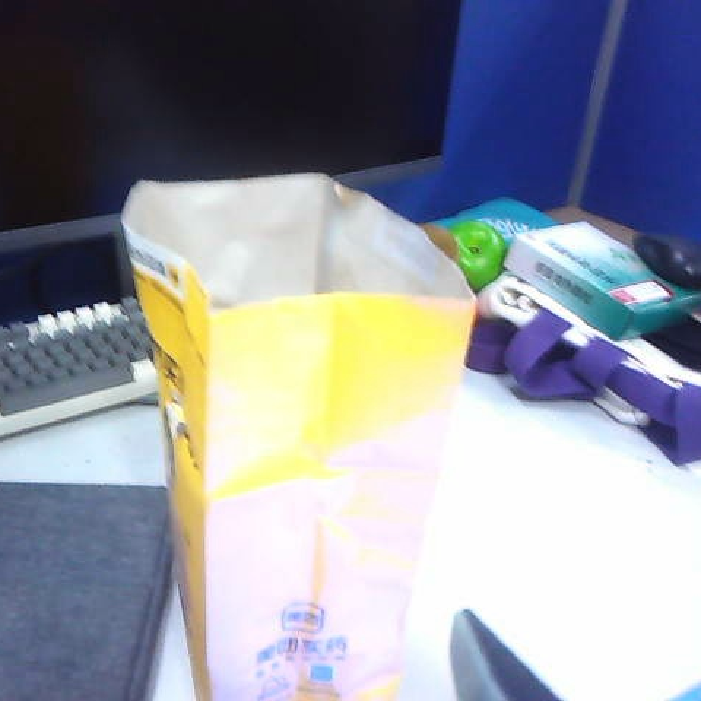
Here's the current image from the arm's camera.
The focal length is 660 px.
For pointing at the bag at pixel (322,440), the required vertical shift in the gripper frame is down.
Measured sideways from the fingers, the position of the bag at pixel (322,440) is 3.1 cm right.
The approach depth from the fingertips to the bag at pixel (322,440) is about 13.9 cm.
